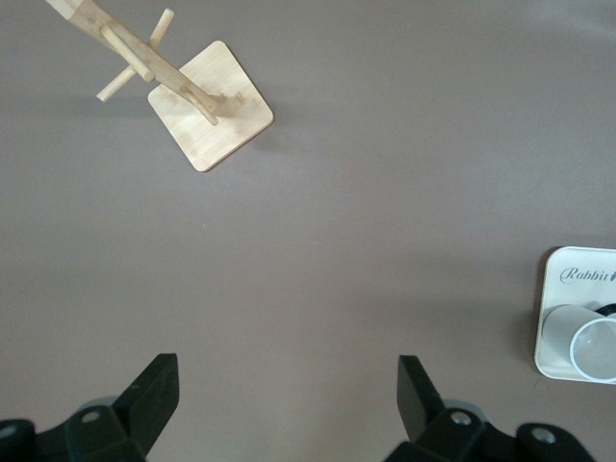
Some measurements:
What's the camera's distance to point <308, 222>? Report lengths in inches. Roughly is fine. Approximately 25 inches.
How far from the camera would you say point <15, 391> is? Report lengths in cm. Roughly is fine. Roughly 70 centimeters from the viewpoint.
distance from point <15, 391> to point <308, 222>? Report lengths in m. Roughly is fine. About 0.64 meters.
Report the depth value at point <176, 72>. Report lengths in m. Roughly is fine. 0.46 meters from the camera.
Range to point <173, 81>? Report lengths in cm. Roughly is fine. Estimated at 46 centimeters.
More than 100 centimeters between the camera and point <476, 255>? no
